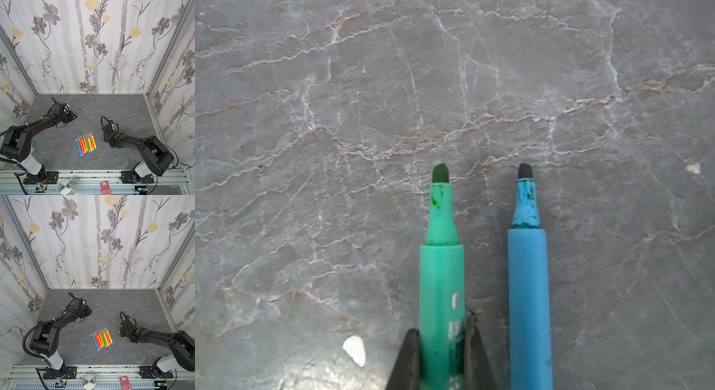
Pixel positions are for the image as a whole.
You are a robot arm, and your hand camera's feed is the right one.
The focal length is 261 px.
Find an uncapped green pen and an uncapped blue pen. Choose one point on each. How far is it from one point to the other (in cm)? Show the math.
Uncapped green pen: pixel (440, 286), depth ~ 8.2 cm
Uncapped blue pen: pixel (530, 315), depth ~ 9.5 cm
Difference in the image plane ~ 3.5 cm
Depth difference = 9.5 - 8.2 = 1.3 cm
Total distance = sqrt(difference in the image plane**2 + depth difference**2) = sqrt(3.5**2 + 1.3**2) = 3.7 cm
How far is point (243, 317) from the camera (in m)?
0.116
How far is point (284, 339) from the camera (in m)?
0.114
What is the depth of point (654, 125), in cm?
11.6
